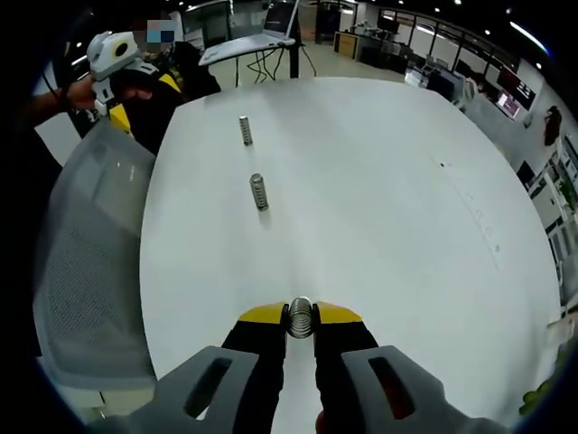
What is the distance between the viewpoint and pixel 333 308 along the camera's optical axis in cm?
9.8

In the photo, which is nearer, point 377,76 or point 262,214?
point 262,214

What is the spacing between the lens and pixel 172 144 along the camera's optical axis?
1.114 ft

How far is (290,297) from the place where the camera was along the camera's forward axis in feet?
0.65

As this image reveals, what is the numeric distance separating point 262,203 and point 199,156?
18.2cm

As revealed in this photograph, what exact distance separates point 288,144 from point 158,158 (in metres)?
0.28

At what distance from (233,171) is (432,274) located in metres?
0.33

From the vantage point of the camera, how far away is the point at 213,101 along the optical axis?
1.436 ft

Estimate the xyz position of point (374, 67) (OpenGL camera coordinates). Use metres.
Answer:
(1.856, 3.664, -3.178)

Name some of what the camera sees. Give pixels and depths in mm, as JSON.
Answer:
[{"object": "silver coil spring", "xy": [301, 318], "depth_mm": 100}]

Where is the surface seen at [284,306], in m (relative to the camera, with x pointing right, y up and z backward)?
(-0.007, -0.050, -0.104)

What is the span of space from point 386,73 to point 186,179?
4788 mm

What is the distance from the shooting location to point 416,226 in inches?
9.45

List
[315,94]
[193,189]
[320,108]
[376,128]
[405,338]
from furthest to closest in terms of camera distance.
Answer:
1. [315,94]
2. [320,108]
3. [376,128]
4. [193,189]
5. [405,338]

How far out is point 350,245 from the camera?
22.6 cm

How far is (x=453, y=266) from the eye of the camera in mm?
207

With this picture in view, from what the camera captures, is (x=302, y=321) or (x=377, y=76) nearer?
(x=302, y=321)

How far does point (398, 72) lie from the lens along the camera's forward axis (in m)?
3.22
